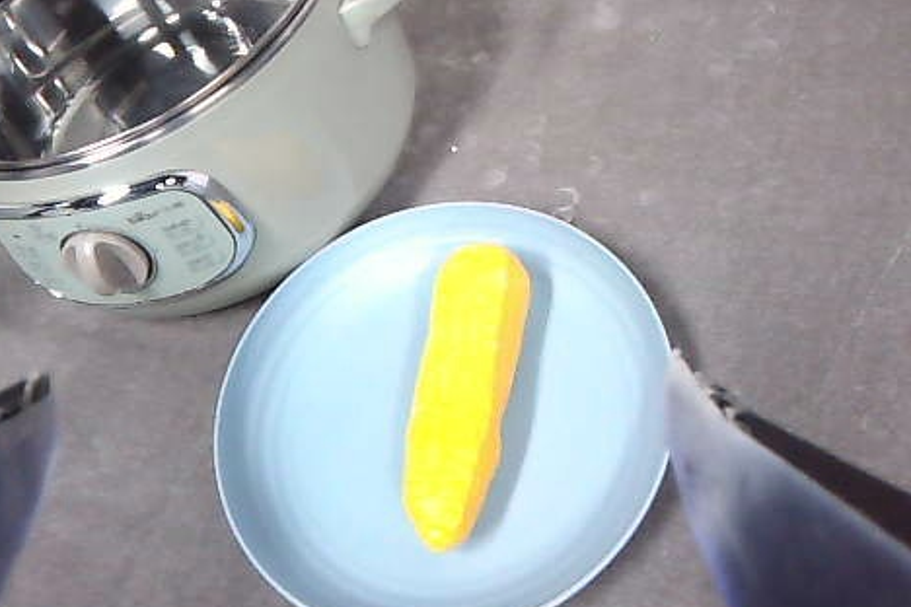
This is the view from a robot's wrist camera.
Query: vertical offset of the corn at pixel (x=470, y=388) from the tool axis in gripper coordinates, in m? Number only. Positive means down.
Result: 0.116
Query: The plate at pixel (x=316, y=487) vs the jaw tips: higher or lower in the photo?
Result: lower
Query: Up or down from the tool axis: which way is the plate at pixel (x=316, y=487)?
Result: down
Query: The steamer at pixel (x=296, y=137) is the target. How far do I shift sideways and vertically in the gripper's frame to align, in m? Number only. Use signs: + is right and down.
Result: (-0.032, 0.032)
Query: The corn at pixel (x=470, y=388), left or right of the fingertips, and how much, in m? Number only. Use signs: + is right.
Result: 0.042
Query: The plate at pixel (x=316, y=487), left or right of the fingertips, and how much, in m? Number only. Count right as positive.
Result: -0.022
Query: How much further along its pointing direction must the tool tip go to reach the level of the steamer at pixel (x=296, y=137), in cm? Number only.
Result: 26.9
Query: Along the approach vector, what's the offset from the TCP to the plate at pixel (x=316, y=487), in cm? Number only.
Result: 20.2
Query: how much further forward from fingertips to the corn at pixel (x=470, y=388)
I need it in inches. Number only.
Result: 7.5
